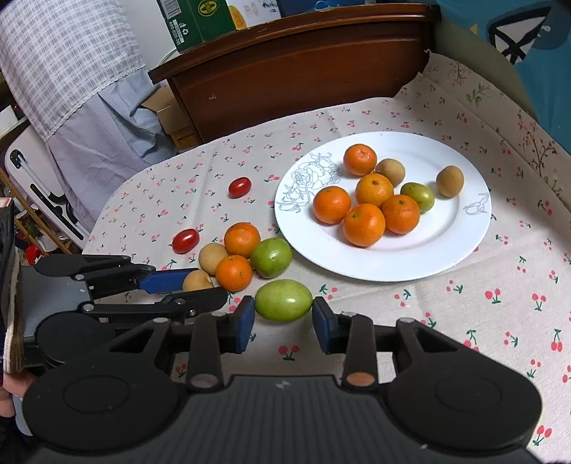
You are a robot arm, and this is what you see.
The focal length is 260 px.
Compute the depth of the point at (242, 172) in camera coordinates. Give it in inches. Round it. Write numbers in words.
Thirteen inches
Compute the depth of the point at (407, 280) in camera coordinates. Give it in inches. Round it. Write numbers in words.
Six inches
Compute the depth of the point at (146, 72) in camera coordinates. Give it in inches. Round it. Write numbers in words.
Twenty-three inches
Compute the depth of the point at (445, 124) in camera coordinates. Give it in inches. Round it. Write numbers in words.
Eleven inches
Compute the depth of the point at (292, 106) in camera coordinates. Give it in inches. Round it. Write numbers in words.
Sixteen inches
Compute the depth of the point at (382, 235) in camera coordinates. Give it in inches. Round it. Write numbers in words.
Seven inches
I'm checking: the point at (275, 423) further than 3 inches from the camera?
No
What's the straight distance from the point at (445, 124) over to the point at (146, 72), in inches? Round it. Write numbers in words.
Thirty inches
